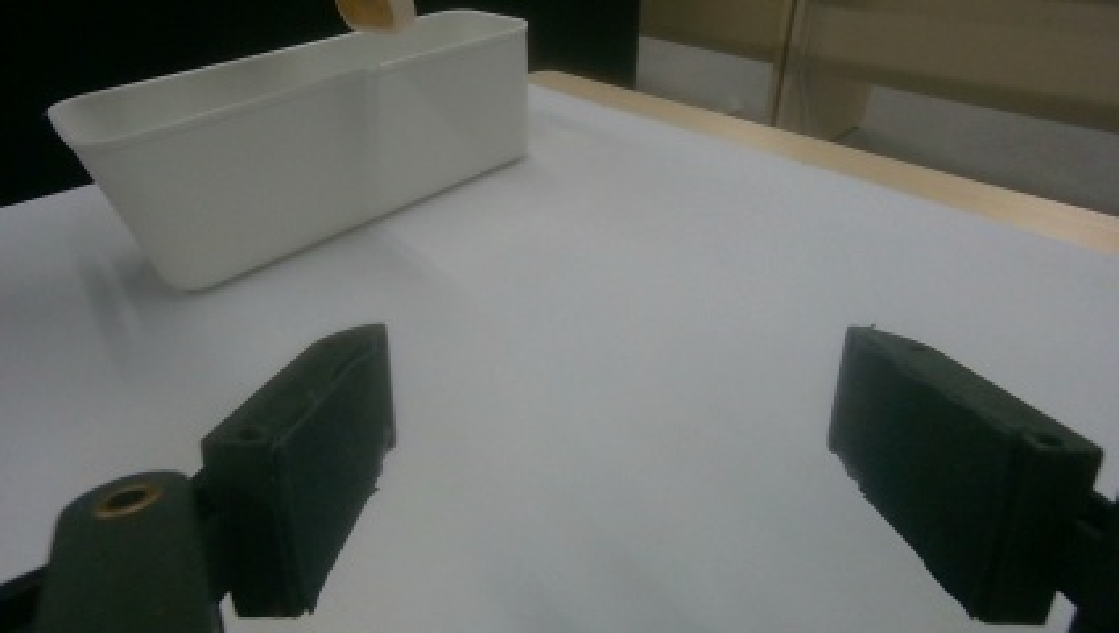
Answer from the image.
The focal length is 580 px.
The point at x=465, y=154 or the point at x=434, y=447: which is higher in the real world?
The point at x=465, y=154 is higher.
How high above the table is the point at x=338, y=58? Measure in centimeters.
It's 8.0 cm up.
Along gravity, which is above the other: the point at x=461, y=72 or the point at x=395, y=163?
The point at x=461, y=72 is higher.
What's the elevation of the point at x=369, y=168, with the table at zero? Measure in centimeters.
Its height is 3.8 cm.
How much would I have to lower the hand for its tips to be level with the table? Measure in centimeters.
The tips are 11.0 cm up.
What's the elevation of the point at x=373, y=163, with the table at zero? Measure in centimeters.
Its height is 4.0 cm.
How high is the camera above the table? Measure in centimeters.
It's 18.7 cm up.
